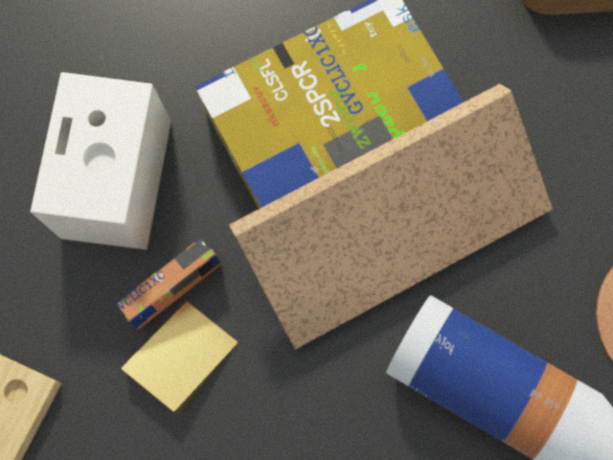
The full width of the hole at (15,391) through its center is 14 mm.
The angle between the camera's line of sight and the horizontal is 75°.
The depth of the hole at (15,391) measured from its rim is 5 mm.
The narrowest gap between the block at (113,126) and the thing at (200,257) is 23 mm.
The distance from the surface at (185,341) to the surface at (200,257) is 53 mm.
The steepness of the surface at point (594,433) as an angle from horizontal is 22°.
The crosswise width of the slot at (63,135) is 6 mm.
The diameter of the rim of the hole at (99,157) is 19 mm.
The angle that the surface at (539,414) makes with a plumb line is 77°.
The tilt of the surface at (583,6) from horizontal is 90°.
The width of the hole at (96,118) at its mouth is 11 mm.
